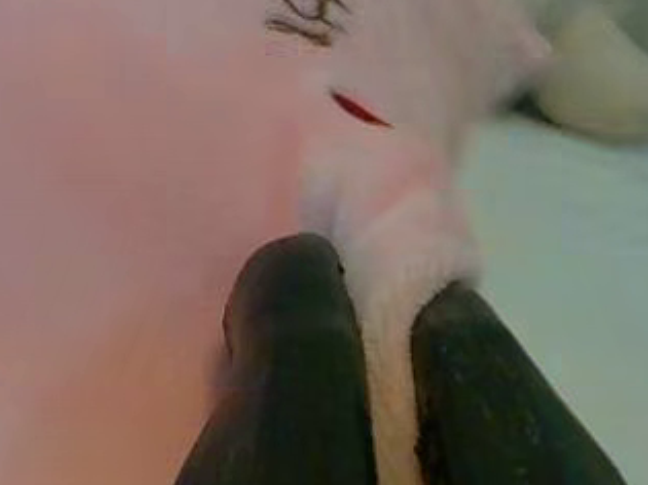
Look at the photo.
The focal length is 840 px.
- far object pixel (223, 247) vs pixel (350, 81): Pixel (350, 81).
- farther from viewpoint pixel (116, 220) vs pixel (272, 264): Pixel (116, 220).
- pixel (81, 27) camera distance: 5.1 inches.
